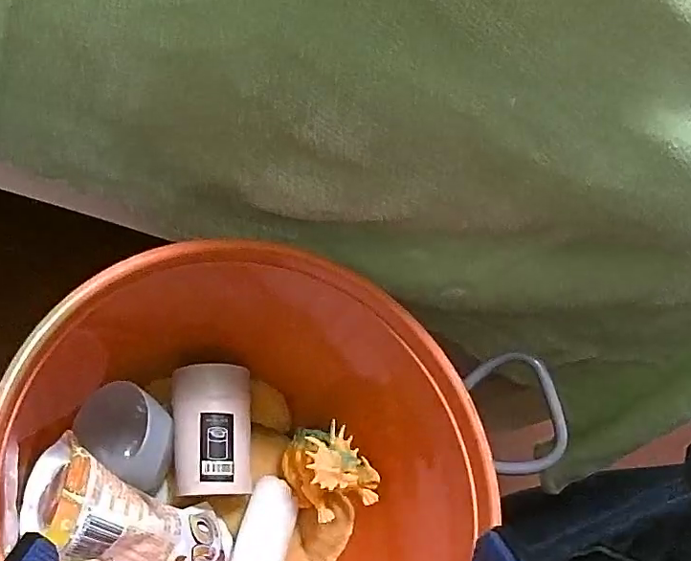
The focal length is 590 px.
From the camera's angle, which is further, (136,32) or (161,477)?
(161,477)

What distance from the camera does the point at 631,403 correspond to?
0.348 m

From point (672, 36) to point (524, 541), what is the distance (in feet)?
1.074

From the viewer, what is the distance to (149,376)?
0.336 metres

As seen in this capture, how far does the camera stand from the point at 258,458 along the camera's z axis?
14.11 inches

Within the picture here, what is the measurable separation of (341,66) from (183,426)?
0.221 m

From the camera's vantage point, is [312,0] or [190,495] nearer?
[312,0]

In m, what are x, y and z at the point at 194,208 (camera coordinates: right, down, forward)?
(-0.068, -0.035, 0.265)

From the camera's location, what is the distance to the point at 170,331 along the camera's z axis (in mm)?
306

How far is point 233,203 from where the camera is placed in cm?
25.8

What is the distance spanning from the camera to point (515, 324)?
313 mm

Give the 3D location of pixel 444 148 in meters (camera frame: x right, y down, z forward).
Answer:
(0.038, -0.051, 0.221)

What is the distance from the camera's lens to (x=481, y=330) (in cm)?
32.4

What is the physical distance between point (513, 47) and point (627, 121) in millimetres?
52

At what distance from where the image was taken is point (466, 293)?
11.55 inches

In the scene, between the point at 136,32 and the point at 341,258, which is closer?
the point at 136,32

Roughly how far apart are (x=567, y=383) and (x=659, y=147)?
0.692 feet

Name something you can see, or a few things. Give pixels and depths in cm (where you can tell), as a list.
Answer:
- grey loop handle [539, 396]
- green blanket [266, 4]: 17.8 cm
- crumpled plastic wrapper [113, 521]: 23.2 cm
- orange toy [333, 473]: 33.4 cm
- white cylinder [211, 435]: 31.9 cm
- orange bin [362, 377]: 32.1 cm
